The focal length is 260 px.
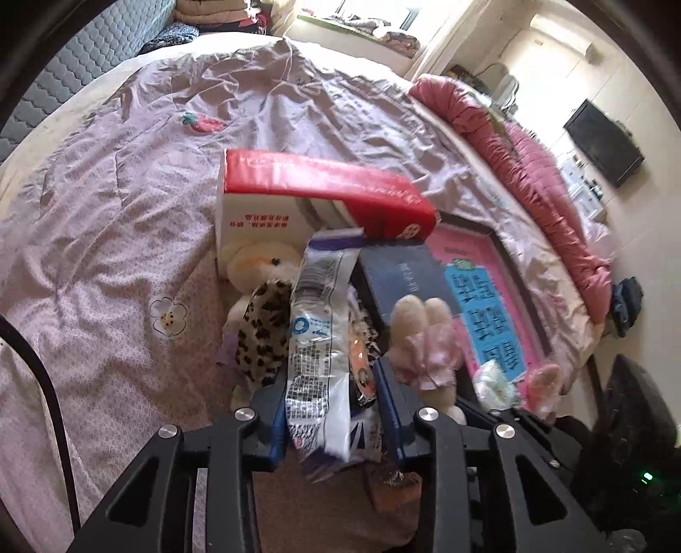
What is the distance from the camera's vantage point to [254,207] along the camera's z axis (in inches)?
5.75

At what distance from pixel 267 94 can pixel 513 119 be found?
285.4 centimetres

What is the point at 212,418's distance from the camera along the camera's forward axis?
13.6 cm

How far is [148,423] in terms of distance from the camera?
0.115 m

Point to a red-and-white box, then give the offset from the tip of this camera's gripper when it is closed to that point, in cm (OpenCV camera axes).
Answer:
(315, 192), offset (-1.4, -10.3, 2.9)

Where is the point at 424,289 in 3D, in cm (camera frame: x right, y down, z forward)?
(6.3, -0.6, 18.4)

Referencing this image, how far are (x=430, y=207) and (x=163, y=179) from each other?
0.865 feet

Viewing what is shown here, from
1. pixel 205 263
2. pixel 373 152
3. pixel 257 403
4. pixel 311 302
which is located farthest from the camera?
pixel 373 152

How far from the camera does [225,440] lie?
6.1 centimetres

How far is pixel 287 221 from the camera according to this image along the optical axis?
161mm

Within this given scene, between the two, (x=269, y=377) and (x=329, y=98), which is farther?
(x=329, y=98)

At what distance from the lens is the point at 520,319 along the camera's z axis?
0.330 meters

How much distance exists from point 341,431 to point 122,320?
0.161 meters

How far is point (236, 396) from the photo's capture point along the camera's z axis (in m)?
0.147

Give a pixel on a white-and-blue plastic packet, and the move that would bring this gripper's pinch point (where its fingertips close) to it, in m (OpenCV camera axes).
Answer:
(317, 332), offset (-0.008, -0.021, -0.026)

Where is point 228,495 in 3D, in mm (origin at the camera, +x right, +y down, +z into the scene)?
(-25, 45, 43)

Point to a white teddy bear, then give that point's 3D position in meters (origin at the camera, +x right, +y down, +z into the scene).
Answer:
(256, 260), at (-0.048, -0.022, 0.147)

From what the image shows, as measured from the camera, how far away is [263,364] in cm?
12.1

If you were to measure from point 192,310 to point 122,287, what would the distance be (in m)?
0.062

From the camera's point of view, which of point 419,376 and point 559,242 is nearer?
point 419,376
